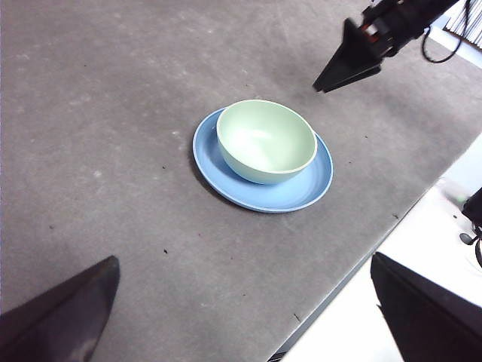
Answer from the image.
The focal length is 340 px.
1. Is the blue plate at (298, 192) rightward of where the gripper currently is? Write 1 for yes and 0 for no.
1
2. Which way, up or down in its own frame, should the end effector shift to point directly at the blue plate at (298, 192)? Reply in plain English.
In the end effector's frame, pointing straight at the blue plate at (298, 192) requires the gripper to move down.
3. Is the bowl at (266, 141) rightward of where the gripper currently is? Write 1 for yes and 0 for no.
1
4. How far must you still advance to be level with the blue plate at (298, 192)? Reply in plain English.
The along-axis distance from the fingertips to the blue plate at (298, 192) works out to 0.325 metres.
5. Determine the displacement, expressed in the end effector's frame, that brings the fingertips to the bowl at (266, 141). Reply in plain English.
In the end effector's own frame, reaching the bowl at (266, 141) takes a move of 0.030 metres to the right, 0.054 metres down and 0.404 metres forward.
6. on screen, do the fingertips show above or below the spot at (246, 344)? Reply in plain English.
In the photo, the fingertips are above the spot at (246, 344).
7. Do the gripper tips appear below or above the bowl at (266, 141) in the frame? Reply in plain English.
In the frame, the gripper tips are below the bowl at (266, 141).
